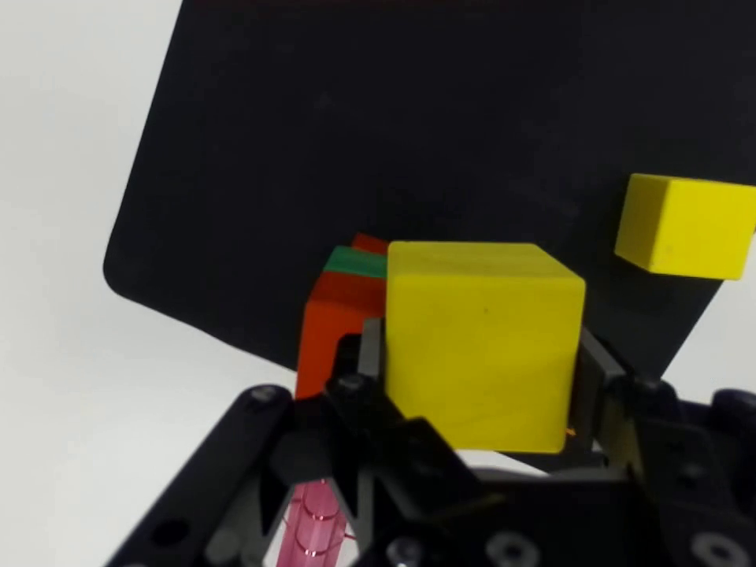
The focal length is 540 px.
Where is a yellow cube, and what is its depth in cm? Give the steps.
Location: (484, 359)
Edges: (386, 344), (577, 349)
Size in pixels = √((577 − 386)² + (349 − 344)²) = 191 px
Real size ≈ 5.2 cm
Depth = focal length × real size ÷ size in pixels = 540 × 5.2 ÷ 191 = 14.7 cm
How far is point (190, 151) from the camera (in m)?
0.34
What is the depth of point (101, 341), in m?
0.38
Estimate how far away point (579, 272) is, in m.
0.34
